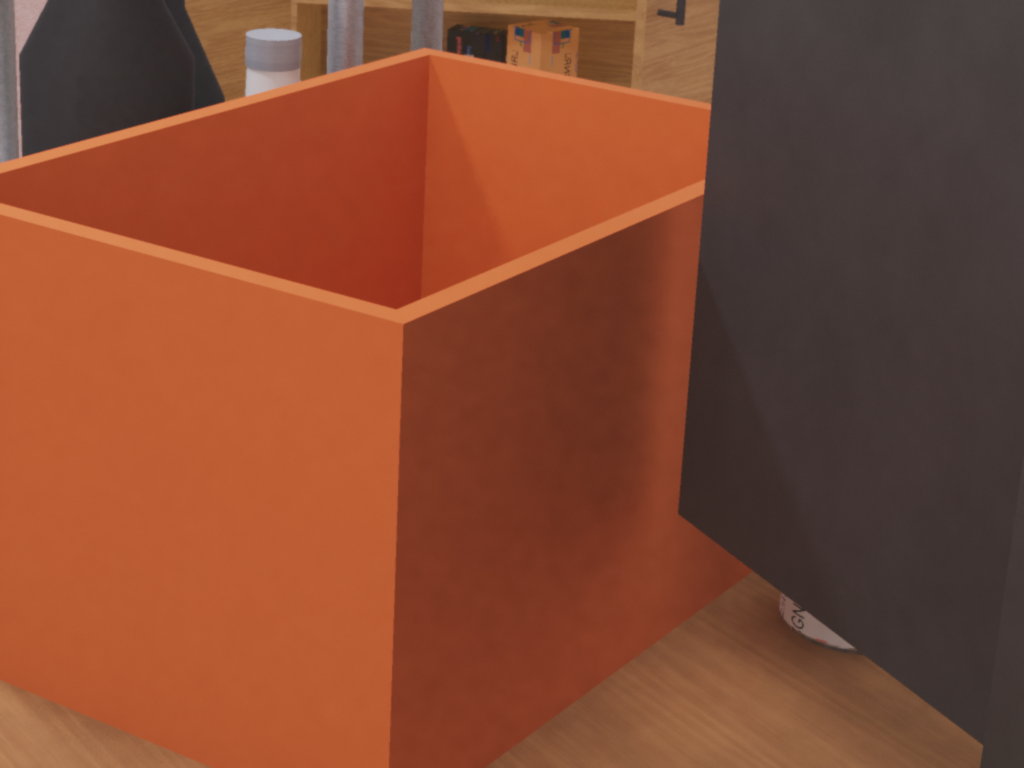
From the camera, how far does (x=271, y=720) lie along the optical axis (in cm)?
92.5

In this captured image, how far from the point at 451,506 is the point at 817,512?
5.99 inches

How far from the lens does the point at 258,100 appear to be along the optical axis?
1129 millimetres

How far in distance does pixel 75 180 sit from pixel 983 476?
0.443 m

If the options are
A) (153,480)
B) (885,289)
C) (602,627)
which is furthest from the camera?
(602,627)

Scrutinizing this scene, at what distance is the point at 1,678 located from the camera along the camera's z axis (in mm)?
1014

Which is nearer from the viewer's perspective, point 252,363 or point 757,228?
point 252,363

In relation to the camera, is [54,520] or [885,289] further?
[54,520]

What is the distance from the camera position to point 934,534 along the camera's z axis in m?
0.852

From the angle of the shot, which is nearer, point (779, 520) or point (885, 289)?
point (885, 289)

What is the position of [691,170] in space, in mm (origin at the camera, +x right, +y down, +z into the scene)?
(93, -111, 1172)

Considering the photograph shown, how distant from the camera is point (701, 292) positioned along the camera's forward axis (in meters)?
0.982

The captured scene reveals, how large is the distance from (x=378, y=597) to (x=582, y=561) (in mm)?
147

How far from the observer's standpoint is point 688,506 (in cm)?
101.5

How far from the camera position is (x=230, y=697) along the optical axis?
3.066 ft

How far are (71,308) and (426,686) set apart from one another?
211 millimetres

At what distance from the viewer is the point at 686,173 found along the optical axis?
117.4 centimetres

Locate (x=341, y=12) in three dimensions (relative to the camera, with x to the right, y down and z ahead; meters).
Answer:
(-0.097, -0.212, 1.290)

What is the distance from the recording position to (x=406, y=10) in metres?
3.254

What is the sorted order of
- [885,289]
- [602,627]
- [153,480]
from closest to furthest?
[885,289]
[153,480]
[602,627]

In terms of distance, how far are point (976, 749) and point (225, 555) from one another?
345 mm

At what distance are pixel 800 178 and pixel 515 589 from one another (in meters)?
0.208

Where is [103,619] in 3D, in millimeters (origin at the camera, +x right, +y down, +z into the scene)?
(-175, 101, 965)
